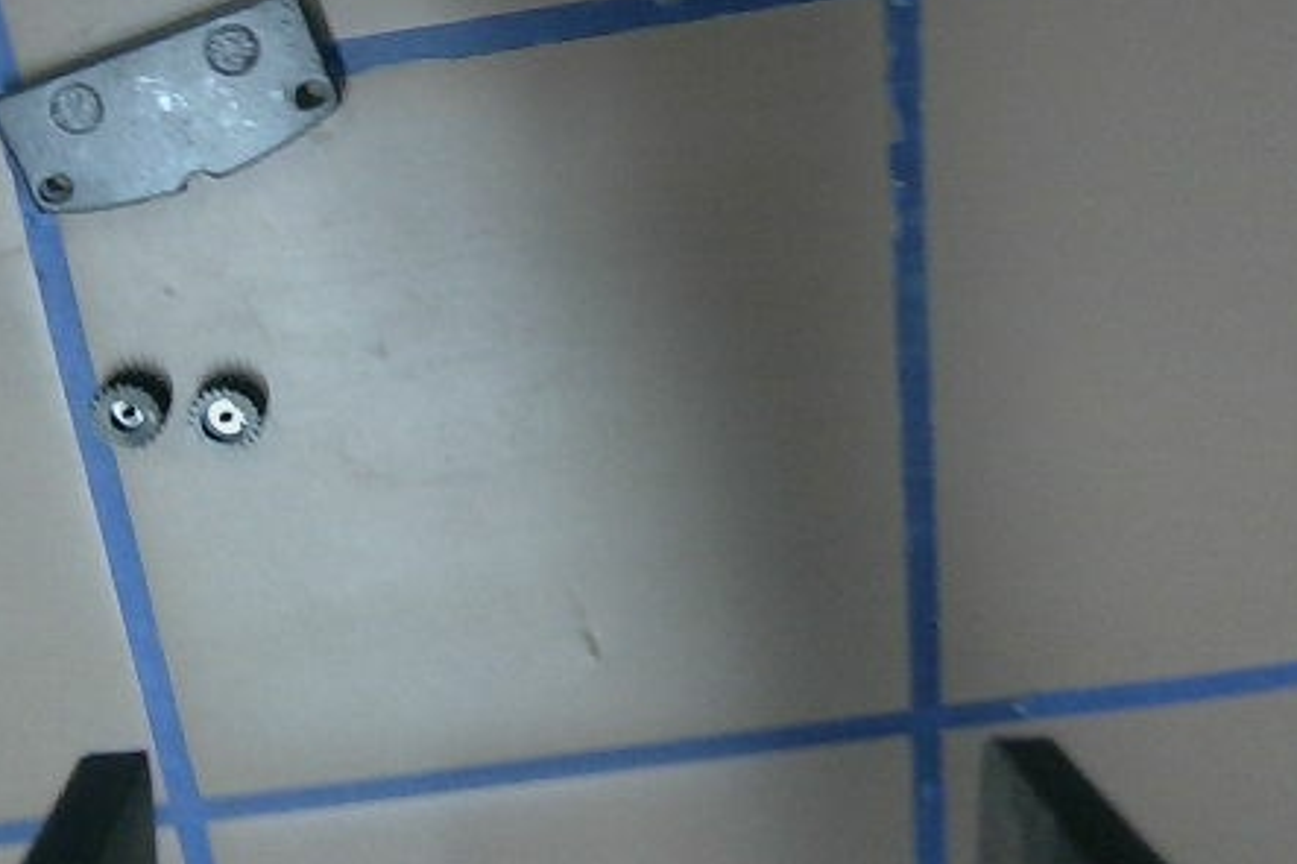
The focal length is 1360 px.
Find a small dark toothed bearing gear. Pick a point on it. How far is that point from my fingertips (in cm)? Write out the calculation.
Where the fingertips would meet: pixel (558, 773), depth ≈ 16.0 cm
Small dark toothed bearing gear: pixel (136, 399), depth ≈ 38.9 cm
Ahead = object depth − fingertip depth = 38.9 − 16.0 = 22.9 cm
Right of the fingertips ≈ -10.3 cm
Down from the fingertips ≈ -2.5 cm
Straight-line distance = √(ahead² + right² + down²) = √(22.9² + (-10.3)² + (-2.5)²) = 25.2 cm
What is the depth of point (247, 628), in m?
0.425
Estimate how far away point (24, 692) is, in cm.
43.3
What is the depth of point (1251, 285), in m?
0.387
